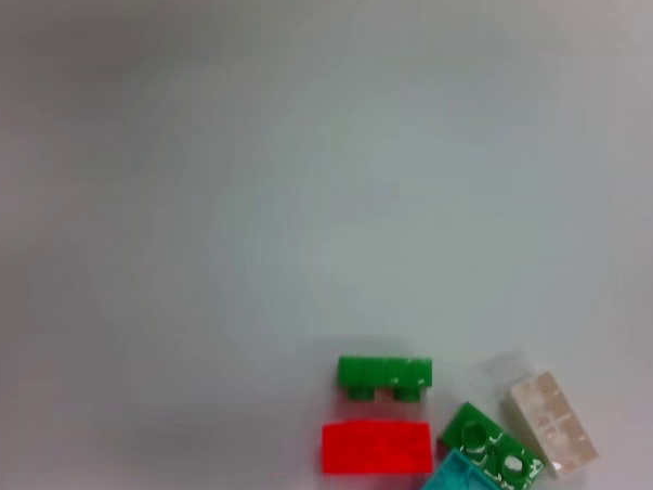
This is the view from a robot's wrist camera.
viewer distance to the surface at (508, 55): 0.273 meters
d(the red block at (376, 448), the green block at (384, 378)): 0.022 meters
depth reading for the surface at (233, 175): 0.260 meters
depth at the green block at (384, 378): 0.218 meters
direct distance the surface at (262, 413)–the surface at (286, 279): 0.049 meters
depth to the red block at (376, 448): 0.210 meters
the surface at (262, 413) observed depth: 0.231 meters
